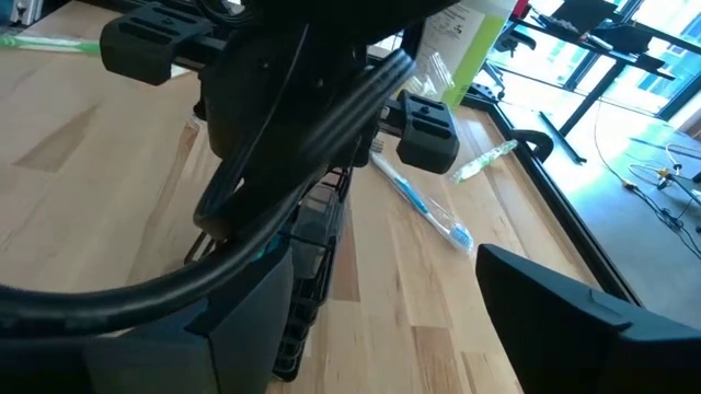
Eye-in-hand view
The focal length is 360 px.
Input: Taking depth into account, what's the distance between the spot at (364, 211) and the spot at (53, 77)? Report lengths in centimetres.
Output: 37.2
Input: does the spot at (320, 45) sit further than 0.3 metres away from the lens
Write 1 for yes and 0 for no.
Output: 0
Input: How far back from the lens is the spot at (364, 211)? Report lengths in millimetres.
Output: 392
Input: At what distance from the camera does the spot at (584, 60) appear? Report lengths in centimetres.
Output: 351.1
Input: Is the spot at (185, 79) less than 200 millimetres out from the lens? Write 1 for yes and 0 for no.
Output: 0
